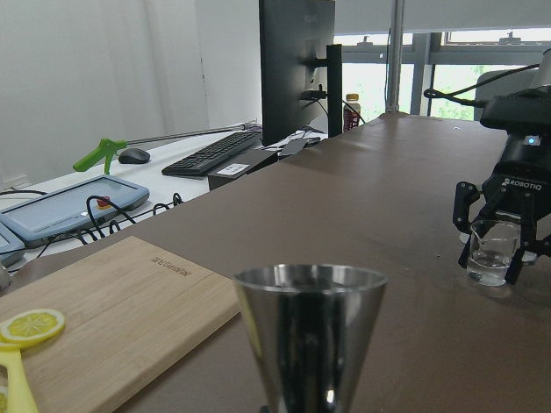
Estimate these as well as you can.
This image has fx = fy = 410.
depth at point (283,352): 11.4 cm
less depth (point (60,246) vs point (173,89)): point (60,246)
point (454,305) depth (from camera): 44.7 cm
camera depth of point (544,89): 46.9 cm
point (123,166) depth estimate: 131.0 cm
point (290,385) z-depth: 11.3 cm
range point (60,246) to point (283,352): 80.2 cm
